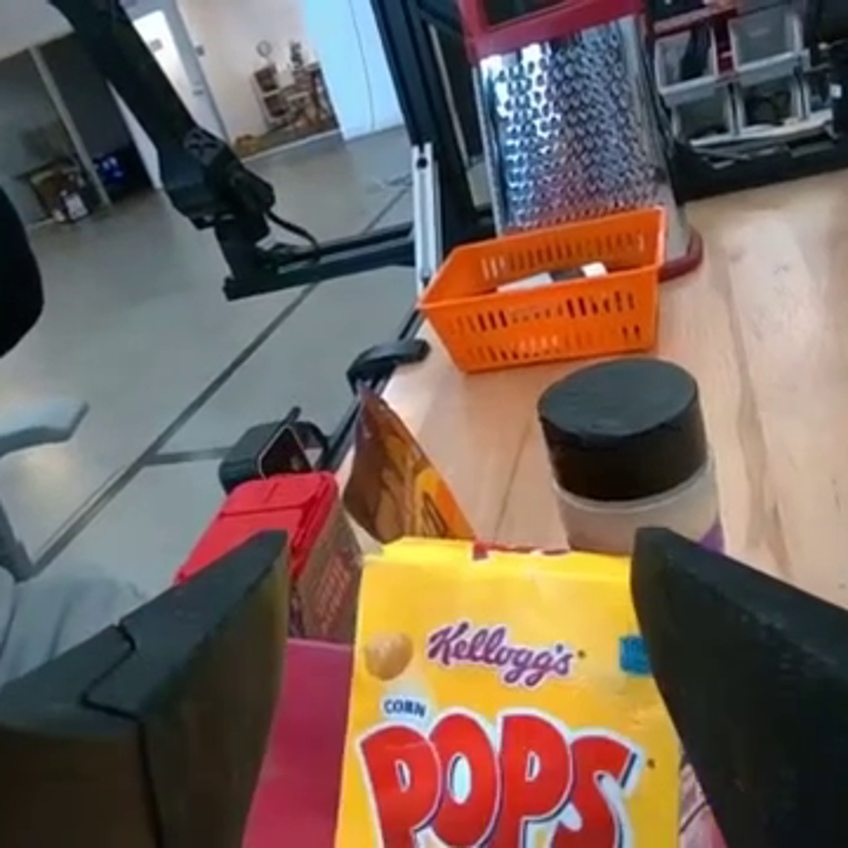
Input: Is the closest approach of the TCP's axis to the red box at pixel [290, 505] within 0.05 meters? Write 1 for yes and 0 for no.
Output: 0
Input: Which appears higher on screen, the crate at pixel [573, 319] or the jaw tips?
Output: The crate at pixel [573, 319]
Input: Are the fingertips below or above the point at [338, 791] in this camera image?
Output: Above
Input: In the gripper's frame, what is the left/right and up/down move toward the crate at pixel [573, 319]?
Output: Right 0.103 meters; down 0.044 meters
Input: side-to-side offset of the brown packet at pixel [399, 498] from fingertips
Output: Left 0.007 meters
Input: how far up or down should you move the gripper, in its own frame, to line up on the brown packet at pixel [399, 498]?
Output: Down 0.035 meters
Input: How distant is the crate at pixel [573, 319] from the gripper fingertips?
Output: 0.378 meters
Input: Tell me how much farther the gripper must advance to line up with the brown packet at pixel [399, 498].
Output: 0.092 meters
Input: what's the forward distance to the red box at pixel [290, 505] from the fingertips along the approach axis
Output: 0.158 meters
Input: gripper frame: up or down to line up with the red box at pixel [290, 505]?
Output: Down
